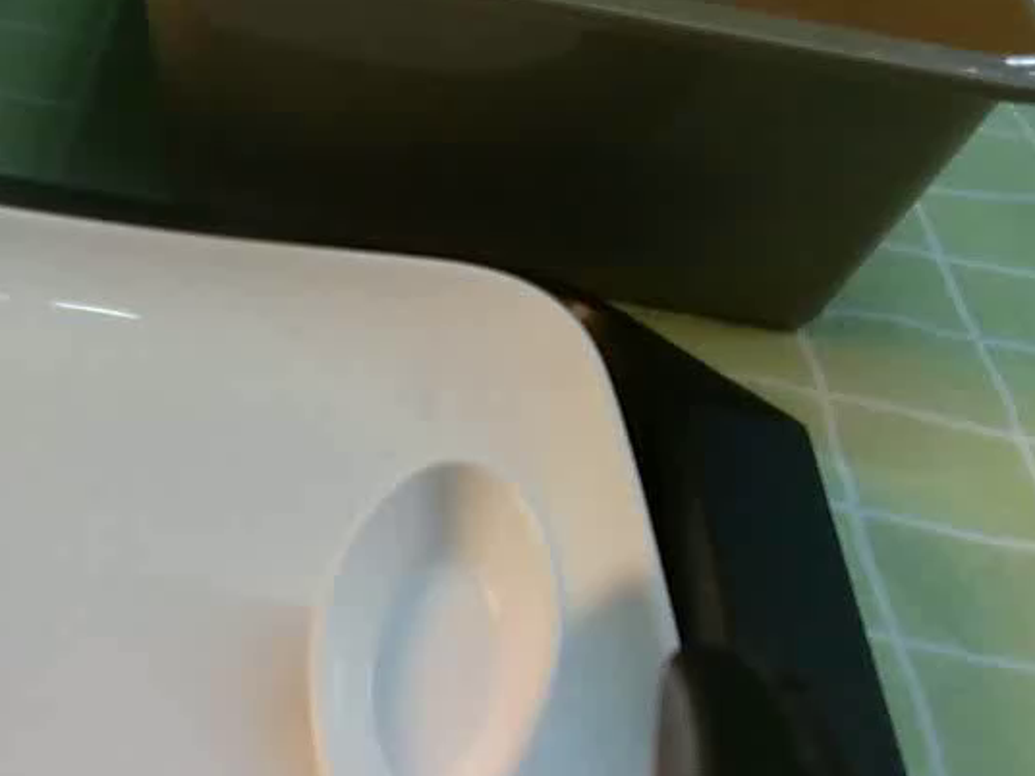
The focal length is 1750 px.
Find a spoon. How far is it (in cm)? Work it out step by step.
Pixel: (439, 616)
Endpoints: (313, 720), (537, 720)
Span in pixels = 537 - 313 = 224 px
True span ~ 3.8 cm
Depth = focal length * true span / span in pixels = 1750 * 3.8 / 224 = 29.7 cm
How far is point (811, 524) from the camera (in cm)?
33.0
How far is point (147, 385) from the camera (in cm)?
36.0
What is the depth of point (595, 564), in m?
0.33
